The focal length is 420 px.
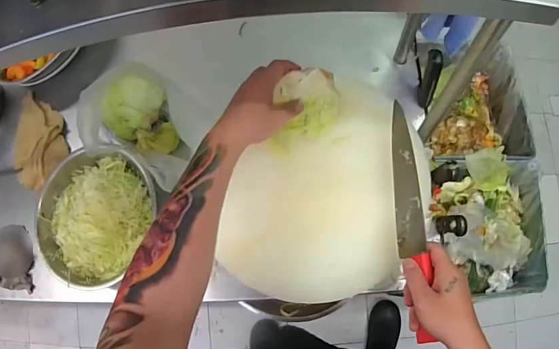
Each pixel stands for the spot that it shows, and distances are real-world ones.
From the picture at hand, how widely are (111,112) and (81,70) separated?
0.833 feet

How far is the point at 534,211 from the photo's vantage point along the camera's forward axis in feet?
2.943

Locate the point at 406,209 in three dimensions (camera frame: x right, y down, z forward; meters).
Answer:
(0.172, 0.046, 0.544)

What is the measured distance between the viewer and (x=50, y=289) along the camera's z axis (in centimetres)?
69.5

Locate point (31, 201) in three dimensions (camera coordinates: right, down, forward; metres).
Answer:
(-0.532, 0.042, 0.770)

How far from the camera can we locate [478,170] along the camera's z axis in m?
0.927

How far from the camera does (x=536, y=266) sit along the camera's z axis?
34.45 inches

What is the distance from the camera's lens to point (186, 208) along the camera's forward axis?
1.491 feet

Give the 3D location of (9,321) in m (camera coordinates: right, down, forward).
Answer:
(-1.129, 0.550, 1.358)

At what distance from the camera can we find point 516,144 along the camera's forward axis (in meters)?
0.981

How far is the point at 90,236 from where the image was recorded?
64.9 cm

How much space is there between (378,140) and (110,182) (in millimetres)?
456

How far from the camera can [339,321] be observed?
1.406 metres

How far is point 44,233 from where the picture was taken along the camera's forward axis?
2.230ft
